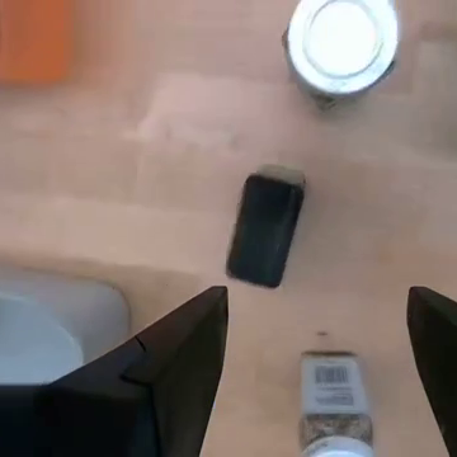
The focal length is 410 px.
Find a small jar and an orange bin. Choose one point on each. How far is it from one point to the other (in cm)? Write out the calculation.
Small jar: pixel (337, 423), depth ≈ 23.4 cm
Orange bin: pixel (20, 50), depth ≈ 25.0 cm
Difference across the image ≈ 29.3 cm
Depth difference = 25.0 - 23.4 = 1.6 cm
Total distance = sqrt(difference across the image^2 + depth difference^2) = sqrt(29.3^2 + 1.6^2) = 29.3 cm
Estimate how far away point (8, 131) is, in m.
0.291
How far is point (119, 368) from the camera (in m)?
0.063
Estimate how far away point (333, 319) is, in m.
0.306
